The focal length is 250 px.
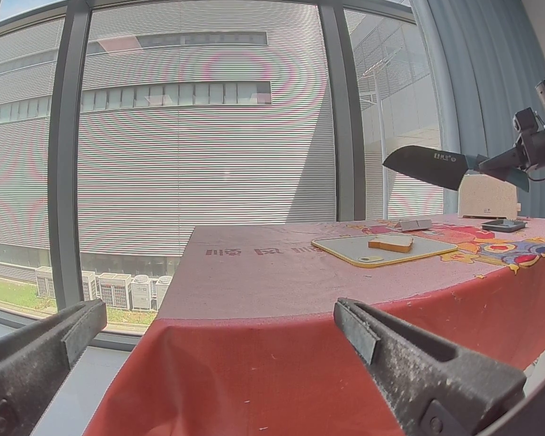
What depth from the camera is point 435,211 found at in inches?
57.53

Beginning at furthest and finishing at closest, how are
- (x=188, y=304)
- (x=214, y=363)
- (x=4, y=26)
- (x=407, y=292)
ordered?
(x=4, y=26)
(x=407, y=292)
(x=188, y=304)
(x=214, y=363)

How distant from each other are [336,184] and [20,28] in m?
2.09

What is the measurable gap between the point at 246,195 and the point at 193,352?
1041 millimetres

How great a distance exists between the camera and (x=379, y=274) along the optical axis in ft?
1.16

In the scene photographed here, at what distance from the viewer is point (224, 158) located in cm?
116.2

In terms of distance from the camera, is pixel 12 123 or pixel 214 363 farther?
pixel 12 123

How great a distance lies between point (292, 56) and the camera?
1.17 meters

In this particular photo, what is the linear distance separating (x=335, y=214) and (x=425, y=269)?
989 millimetres

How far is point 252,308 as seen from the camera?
0.25 metres

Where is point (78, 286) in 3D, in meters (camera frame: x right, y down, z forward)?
(-0.981, 0.397, 1.026)

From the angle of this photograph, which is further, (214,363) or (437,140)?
(437,140)

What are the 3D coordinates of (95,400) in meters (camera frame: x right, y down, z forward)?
(-0.654, 0.784, 0.724)

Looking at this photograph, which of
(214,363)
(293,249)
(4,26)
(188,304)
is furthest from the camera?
(4,26)

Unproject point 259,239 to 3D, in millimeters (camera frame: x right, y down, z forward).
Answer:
(-30, 51, 592)

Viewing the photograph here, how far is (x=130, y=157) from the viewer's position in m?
1.05

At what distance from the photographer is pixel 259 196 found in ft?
4.04

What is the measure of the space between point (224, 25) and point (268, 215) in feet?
3.40

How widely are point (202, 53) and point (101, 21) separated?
0.65m

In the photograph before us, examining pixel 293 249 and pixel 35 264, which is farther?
pixel 35 264

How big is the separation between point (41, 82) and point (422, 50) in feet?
7.61

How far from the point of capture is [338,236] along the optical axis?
0.62m

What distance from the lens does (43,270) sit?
0.98 m
